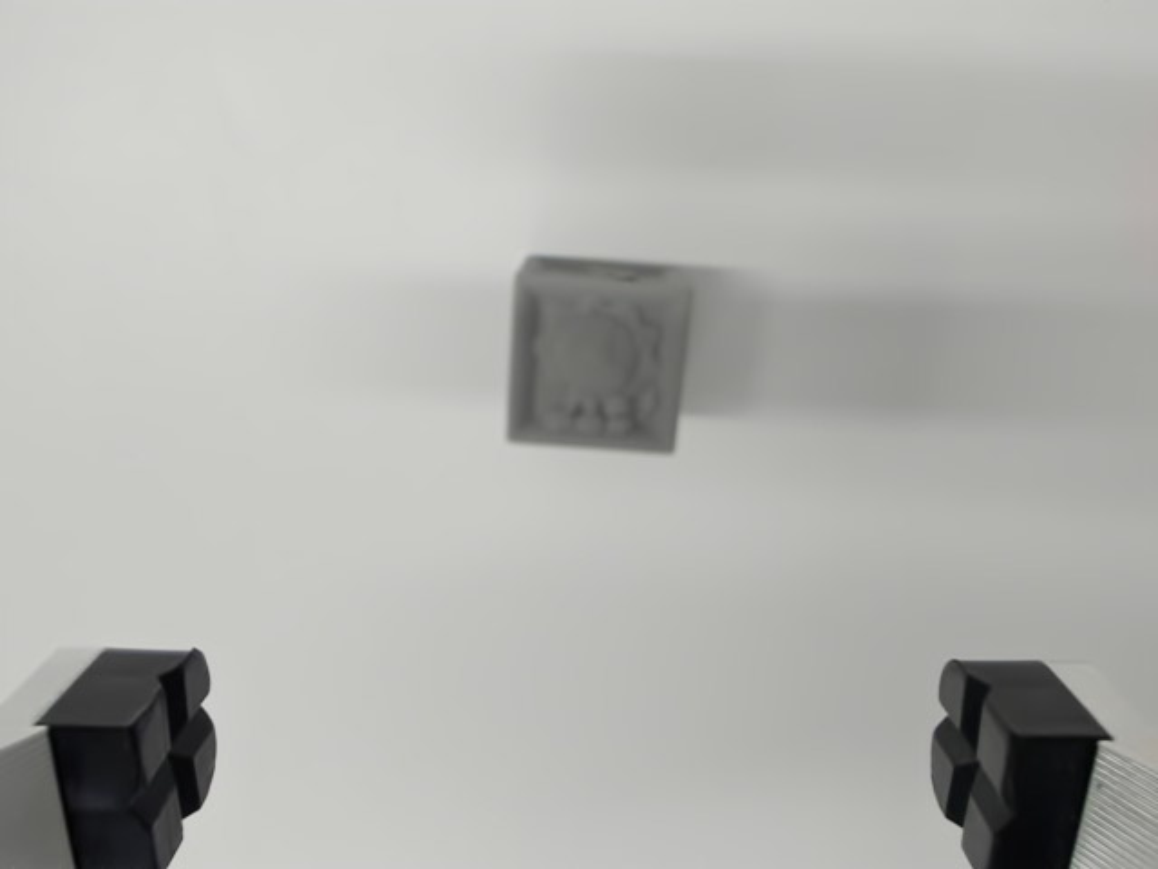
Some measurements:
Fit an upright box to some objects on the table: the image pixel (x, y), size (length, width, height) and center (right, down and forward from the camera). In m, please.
1. gray cube block: [599, 350]; [0.053, 0.053, 0.054]; [0.007, -0.030, 0.307] m

